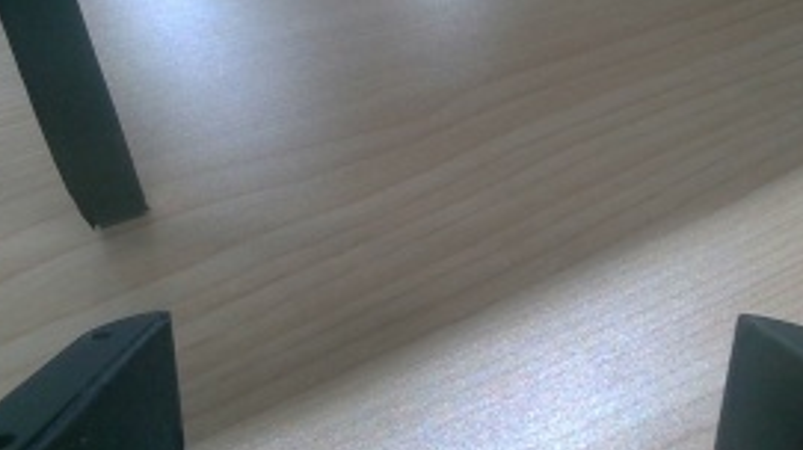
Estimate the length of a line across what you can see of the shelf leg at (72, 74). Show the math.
Physical size ≈ 1.4 cm
Opposite edges: (28, 92), (100, 63)
Size in the image = √((100 − 28)² + (92 − 63)²) = 78 px
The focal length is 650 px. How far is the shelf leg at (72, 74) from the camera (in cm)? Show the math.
Depth = focal length × physical size / size in the image = 650 × 1.4 / 78 = 11.7 cm
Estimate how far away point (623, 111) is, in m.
0.20
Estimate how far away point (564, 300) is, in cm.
14.8
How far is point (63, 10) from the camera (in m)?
0.12
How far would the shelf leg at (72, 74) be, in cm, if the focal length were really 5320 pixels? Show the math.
Depth = focal length × physical size / size in the image = 5320 × 1.4 / 78 = 95.5 cm
